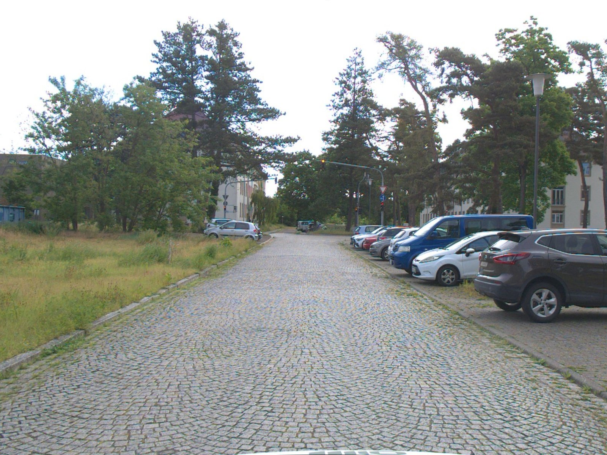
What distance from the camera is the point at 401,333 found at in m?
8.72

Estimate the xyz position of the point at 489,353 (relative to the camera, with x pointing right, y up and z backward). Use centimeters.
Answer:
(241, -155, -786)

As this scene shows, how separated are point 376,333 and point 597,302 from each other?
4.53 metres

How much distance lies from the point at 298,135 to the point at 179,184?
1018 inches

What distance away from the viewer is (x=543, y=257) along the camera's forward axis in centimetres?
1051

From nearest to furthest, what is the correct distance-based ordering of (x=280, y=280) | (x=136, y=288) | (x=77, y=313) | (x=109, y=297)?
1. (x=77, y=313)
2. (x=109, y=297)
3. (x=136, y=288)
4. (x=280, y=280)

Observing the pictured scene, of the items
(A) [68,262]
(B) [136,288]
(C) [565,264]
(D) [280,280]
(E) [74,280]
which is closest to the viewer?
(C) [565,264]

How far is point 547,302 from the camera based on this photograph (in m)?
10.5

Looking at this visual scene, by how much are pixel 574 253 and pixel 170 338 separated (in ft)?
23.1

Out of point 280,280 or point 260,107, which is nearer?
point 280,280

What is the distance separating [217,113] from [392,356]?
176 ft

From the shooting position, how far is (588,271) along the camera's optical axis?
1054cm

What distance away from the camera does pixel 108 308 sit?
33.8 ft

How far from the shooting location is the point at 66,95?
41.6 metres

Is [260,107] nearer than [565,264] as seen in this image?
No

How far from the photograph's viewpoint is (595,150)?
72137mm

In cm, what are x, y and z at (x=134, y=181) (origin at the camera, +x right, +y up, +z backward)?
(-1049, 276, -3837)

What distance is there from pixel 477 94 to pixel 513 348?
3570 cm

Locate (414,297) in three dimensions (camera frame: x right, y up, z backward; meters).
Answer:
(2.63, -1.57, -14.39)

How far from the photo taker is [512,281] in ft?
34.7

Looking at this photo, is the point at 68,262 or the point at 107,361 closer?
the point at 107,361

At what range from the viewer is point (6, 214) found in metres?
37.5

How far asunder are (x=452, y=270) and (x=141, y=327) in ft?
33.1
